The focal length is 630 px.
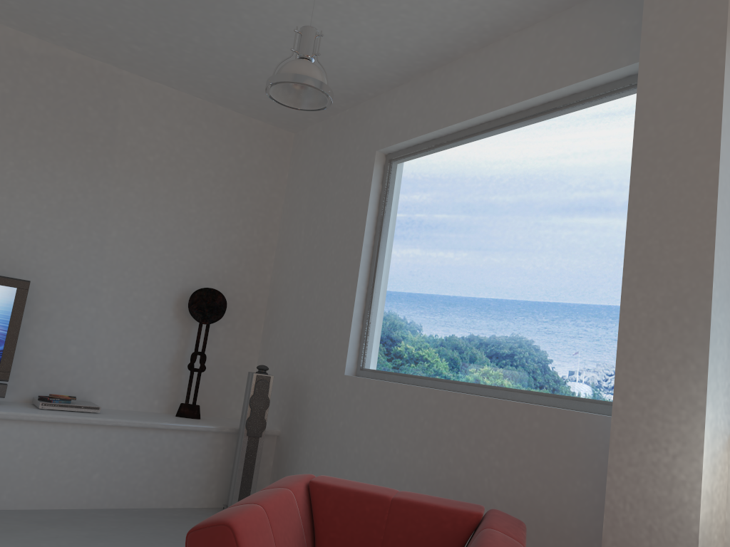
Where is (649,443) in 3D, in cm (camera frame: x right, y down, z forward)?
(117, 70, 260)

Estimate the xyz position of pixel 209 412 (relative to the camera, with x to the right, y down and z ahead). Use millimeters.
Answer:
(-1409, 1267, 5747)

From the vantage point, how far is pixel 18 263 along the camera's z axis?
193 inches

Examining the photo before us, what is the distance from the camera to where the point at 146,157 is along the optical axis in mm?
5515

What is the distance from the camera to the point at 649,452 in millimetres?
2594

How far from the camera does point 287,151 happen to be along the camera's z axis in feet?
20.8

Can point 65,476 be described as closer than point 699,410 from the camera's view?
No

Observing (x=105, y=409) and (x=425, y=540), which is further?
(x=105, y=409)

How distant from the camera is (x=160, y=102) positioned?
18.4 feet

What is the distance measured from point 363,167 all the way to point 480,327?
1.88 m

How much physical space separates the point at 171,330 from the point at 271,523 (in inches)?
136

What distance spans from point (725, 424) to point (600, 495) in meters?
0.69

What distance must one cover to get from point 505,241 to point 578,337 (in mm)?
823

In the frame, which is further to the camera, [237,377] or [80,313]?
[237,377]

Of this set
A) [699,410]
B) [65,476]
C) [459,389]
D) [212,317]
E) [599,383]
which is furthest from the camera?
[212,317]

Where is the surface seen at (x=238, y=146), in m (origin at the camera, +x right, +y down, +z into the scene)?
(-1.21, -1.21, 6.02)

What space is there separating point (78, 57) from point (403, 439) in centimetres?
404

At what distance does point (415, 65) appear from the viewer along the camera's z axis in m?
4.65

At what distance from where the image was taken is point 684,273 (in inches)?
103

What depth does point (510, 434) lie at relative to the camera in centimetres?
344

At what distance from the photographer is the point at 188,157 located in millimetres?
5735

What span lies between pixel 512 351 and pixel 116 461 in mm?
3033

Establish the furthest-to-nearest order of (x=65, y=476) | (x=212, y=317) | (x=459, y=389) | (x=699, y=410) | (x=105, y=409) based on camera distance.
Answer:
(x=212, y=317)
(x=105, y=409)
(x=65, y=476)
(x=459, y=389)
(x=699, y=410)
